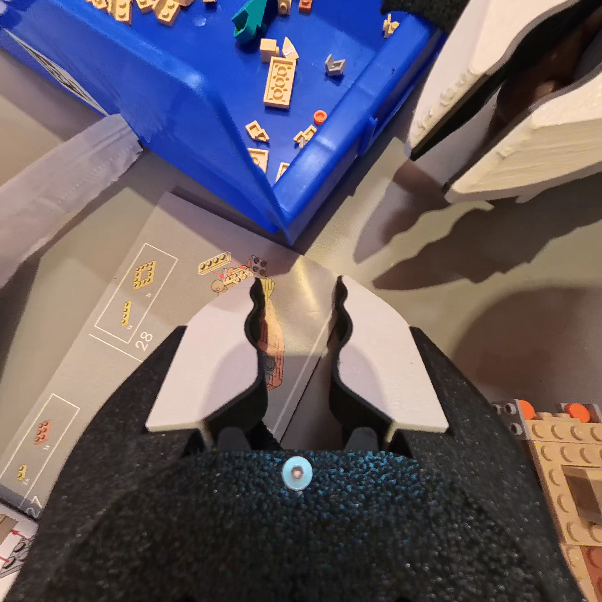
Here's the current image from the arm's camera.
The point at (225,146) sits 2.7 inches from the camera.
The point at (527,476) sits 2.1 inches from the camera.
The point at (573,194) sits 6.2 inches from the camera.
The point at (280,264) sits 5.9 inches from the camera.
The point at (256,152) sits 6.1 inches from the camera.
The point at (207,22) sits 6.8 inches from the camera.
